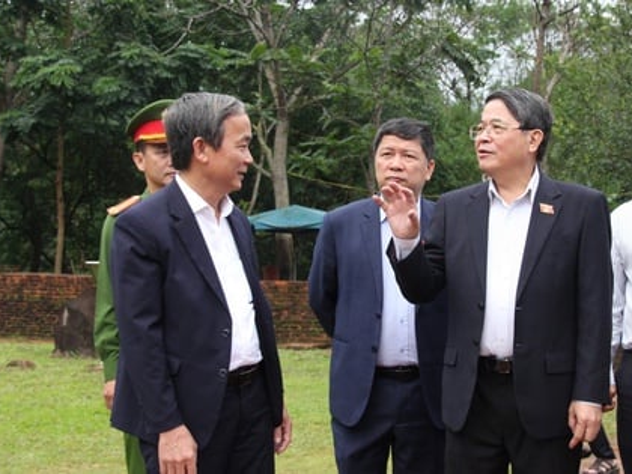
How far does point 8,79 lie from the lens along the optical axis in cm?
2194

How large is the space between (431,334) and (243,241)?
925mm

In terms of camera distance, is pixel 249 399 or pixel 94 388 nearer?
pixel 249 399

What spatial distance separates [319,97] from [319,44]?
1276mm

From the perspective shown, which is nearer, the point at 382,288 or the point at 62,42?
the point at 382,288

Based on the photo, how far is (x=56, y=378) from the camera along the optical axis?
1276cm

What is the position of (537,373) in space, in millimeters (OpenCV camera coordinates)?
(789, 487, 3823)

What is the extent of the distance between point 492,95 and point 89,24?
58.6 ft

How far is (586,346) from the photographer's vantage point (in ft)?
12.5

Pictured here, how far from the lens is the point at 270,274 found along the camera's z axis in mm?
22238

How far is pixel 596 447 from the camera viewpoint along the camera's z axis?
6.74 m

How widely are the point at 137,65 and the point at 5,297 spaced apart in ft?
15.4

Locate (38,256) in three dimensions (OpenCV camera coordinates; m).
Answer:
(-6.44, 0.45, 25.49)

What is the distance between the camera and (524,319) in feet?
12.6

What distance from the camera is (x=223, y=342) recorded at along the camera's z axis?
367 cm

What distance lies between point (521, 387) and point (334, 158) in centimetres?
1793

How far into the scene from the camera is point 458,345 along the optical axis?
13.0 ft

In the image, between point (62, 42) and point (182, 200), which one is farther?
point (62, 42)

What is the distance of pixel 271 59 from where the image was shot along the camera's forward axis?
18444 mm

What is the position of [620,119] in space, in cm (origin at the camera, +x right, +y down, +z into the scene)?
(322, -124, 1131)

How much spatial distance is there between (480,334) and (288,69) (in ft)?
51.7

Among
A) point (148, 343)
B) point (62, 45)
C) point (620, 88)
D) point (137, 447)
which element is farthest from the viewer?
point (62, 45)

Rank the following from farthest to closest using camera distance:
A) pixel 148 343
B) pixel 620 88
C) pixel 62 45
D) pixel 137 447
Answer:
1. pixel 62 45
2. pixel 620 88
3. pixel 137 447
4. pixel 148 343
